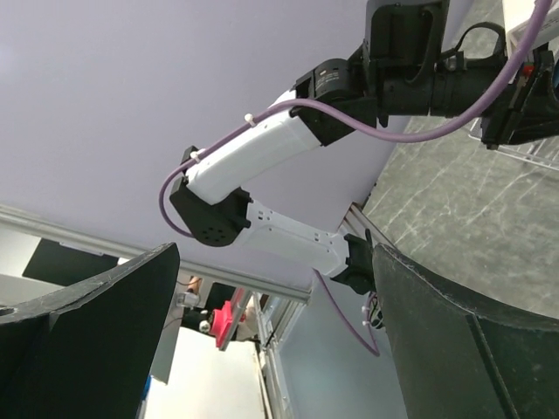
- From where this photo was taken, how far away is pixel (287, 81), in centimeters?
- 77 centimeters
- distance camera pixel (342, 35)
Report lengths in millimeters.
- 753 millimeters
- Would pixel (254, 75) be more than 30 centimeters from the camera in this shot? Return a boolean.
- True
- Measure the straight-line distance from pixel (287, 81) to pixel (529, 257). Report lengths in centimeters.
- 57 centimeters
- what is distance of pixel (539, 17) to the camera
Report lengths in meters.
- 0.23 meters
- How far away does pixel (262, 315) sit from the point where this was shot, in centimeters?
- 127 centimeters
